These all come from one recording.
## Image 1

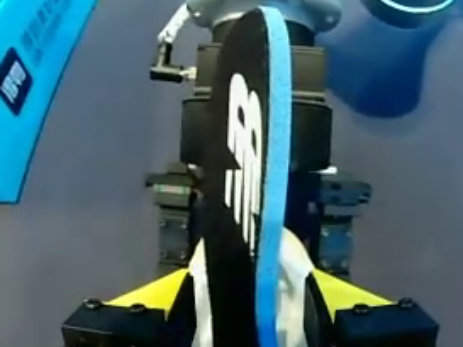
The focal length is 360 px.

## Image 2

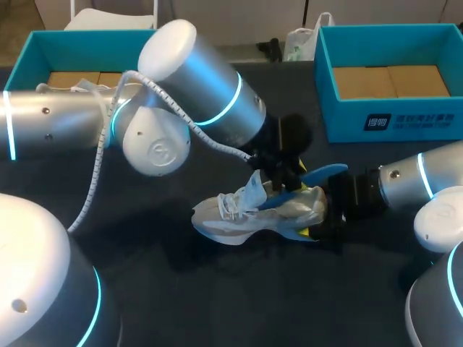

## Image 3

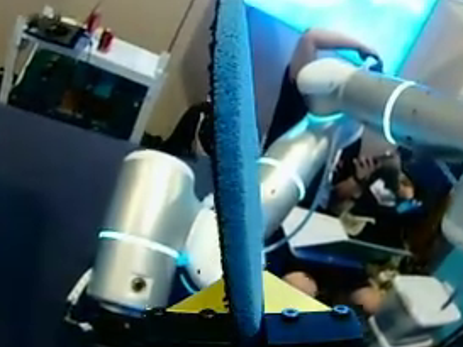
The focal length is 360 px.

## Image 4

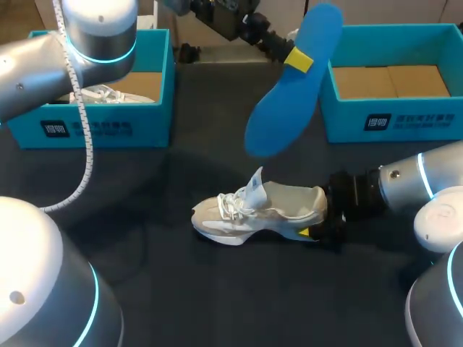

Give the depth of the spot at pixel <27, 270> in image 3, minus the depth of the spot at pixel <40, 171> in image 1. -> 16.1 cm
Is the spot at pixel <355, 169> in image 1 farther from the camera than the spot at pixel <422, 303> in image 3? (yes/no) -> no
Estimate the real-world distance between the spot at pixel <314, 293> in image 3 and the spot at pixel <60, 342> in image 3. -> ~82.2 cm
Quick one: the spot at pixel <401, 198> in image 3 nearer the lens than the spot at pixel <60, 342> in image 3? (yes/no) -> no
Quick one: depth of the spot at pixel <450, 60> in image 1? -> ~36.8 cm
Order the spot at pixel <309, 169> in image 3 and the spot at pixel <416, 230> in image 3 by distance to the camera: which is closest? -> the spot at pixel <309, 169> in image 3
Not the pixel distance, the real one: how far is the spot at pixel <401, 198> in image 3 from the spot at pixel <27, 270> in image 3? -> ~218.0 cm
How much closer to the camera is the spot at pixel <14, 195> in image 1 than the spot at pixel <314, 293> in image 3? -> 74.9 cm
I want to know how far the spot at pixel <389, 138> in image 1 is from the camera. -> ~32.1 cm
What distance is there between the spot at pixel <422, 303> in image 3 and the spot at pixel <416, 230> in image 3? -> ~106.7 cm
